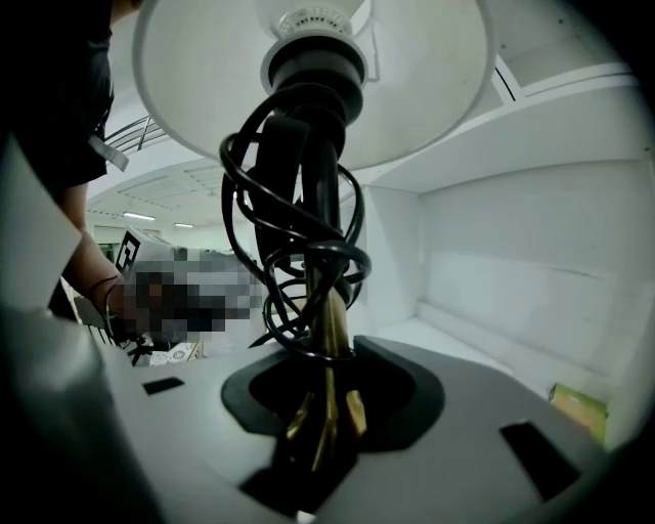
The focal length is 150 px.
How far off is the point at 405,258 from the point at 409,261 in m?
0.024

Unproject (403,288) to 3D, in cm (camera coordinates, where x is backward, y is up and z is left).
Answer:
(-52.8, -10.3, -26.6)

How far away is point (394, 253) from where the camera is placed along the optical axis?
49.6cm

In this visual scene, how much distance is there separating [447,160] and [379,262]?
1.123 feet

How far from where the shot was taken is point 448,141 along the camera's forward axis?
213 mm

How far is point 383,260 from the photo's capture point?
19.17 inches

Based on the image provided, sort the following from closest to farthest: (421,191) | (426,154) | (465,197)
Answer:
(426,154)
(465,197)
(421,191)

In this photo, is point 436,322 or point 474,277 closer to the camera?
point 474,277

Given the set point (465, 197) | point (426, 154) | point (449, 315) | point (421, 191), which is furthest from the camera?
point (421, 191)

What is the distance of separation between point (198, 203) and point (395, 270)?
4484mm

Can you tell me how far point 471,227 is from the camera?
35.1 cm

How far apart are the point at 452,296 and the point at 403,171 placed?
0.421 meters

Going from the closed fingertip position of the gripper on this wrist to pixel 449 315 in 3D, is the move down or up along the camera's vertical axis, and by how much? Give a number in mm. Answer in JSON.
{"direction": "down", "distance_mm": 133}

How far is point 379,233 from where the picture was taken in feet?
1.544

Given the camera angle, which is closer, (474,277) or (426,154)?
(426,154)

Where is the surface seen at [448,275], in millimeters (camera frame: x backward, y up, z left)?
(-442, -54, -394)

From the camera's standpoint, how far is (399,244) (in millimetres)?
498

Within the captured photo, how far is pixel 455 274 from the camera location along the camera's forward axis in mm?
417

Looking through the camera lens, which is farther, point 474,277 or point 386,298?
point 386,298

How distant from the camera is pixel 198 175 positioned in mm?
2171

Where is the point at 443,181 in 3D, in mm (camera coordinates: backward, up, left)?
(-379, 237, -343)

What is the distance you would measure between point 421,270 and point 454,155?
0.409 meters

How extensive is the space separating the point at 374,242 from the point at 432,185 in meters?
0.272

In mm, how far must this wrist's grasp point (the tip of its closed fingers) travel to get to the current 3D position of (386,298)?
457

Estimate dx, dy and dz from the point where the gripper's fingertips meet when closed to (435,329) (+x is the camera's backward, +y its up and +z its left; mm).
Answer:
(-342, -186, -369)

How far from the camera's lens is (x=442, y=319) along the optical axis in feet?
1.451
